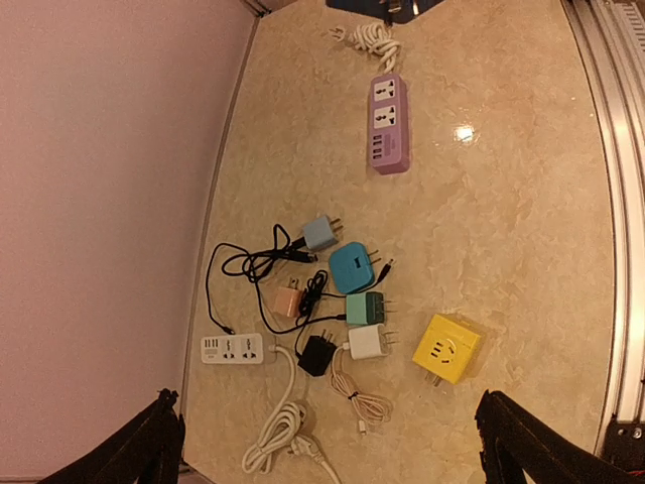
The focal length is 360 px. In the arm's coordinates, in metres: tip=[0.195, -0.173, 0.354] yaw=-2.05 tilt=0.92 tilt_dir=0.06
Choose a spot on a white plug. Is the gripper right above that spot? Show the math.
White plug: at (368, 343)
Spot straight below the gripper: (494, 355)
Offset right in the picture ≈ -0.152 m
Offset up in the picture ≈ 0.027 m
Picture right, in the arm's axes = (cos(yaw), sin(yaw)) = (cos(-2.05), sin(-2.05)) = (-0.461, -0.887)
Picture up, in the arm's axes = (-sin(yaw), cos(yaw)) = (0.887, -0.461)
Move = offset right · picture right + offset up · picture up = -0.152 · (-0.461, -0.887) + 0.027 · (0.887, -0.461) = (0.094, 0.122) m
Goal = tip + move = (0.195, -0.173) + (0.094, 0.122) = (0.289, -0.051) m
Distance to move = √(0.094² + 0.122²) = 0.154 m
Lined up (within 0.02 m)? 0.154 ≥ 0.02, so no
